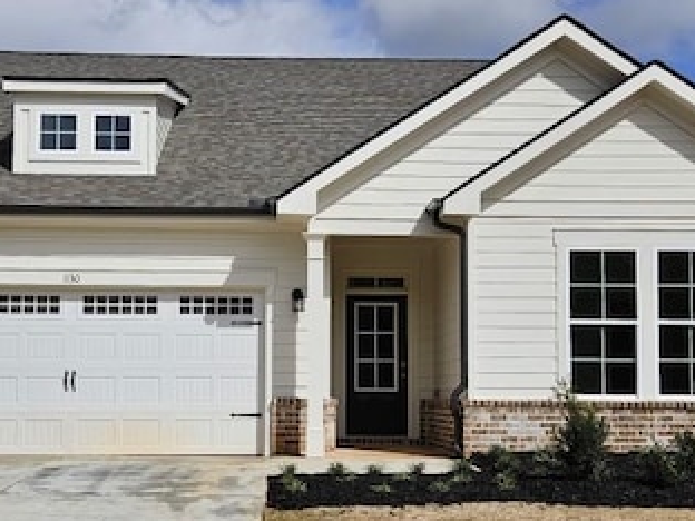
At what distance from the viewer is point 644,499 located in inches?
440

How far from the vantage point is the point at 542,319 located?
1445 cm

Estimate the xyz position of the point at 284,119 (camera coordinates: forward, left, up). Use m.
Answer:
(17.97, 0.99, 2.19)

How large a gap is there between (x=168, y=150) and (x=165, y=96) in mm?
781

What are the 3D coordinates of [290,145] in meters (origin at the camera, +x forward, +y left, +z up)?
(17.08, 0.84, 1.69)

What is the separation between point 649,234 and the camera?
14.6 metres

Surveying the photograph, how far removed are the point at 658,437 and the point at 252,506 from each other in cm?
587

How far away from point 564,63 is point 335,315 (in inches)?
190

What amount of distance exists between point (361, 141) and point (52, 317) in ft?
15.8

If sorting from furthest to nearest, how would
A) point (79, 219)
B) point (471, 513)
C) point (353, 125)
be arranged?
point (353, 125), point (79, 219), point (471, 513)

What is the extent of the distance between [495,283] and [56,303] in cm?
580

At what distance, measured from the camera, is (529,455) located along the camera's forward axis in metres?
13.8

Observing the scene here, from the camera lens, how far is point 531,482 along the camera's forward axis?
472 inches

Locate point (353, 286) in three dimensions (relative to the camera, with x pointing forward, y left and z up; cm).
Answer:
(1725, -8, -38)

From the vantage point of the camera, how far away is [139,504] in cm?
1072

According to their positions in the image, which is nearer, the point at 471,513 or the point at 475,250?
the point at 471,513

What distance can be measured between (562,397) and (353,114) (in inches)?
245

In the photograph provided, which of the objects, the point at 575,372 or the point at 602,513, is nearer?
the point at 602,513

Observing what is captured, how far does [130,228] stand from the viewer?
15301 millimetres

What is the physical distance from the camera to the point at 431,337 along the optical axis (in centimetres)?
1702

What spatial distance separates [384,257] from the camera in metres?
17.3

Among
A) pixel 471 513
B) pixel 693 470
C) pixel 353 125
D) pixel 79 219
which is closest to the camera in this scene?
pixel 471 513

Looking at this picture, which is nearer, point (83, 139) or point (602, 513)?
point (602, 513)
